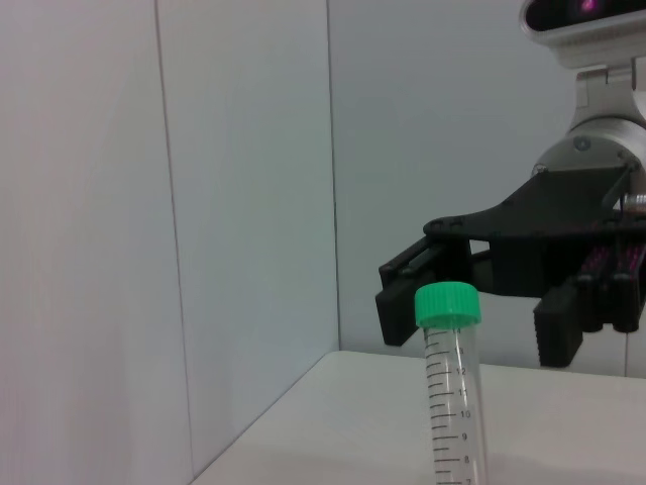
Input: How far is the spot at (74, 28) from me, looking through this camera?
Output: Close to 0.424 meters.
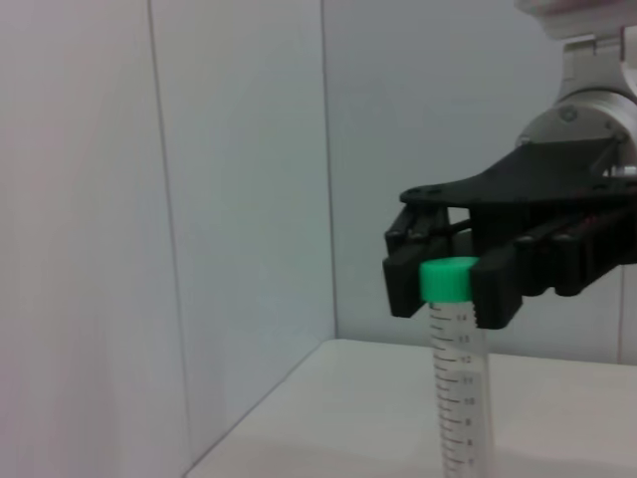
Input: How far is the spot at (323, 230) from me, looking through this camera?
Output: Close to 0.875 meters.
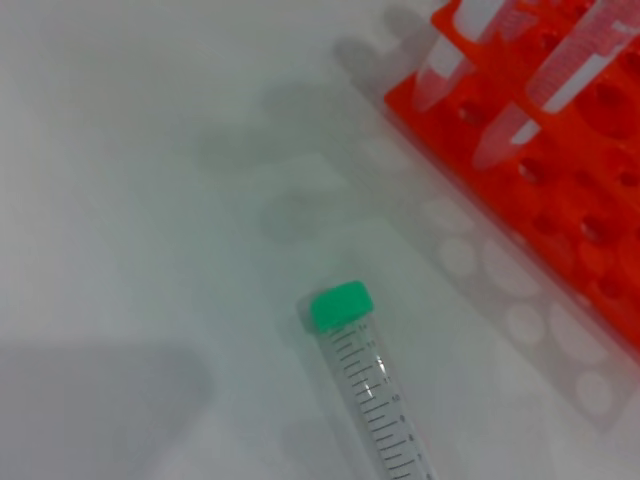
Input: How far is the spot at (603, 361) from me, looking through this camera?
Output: Close to 0.240 meters.
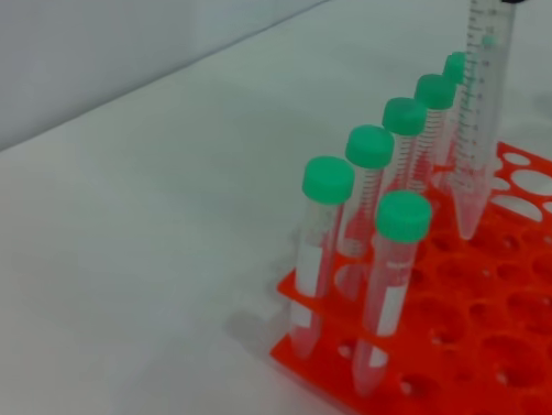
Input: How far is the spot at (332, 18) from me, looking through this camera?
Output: Close to 0.719 meters.
